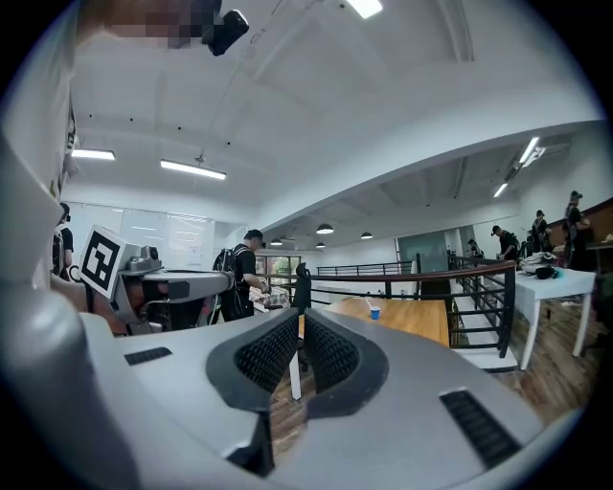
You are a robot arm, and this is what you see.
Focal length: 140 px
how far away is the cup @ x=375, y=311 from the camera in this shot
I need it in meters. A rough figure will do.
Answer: approx. 0.9 m
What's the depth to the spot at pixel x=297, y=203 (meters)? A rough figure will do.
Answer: approx. 2.7 m
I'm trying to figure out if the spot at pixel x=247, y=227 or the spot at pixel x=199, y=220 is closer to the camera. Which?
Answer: the spot at pixel x=199, y=220
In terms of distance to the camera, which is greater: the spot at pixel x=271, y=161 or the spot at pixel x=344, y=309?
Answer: the spot at pixel x=271, y=161
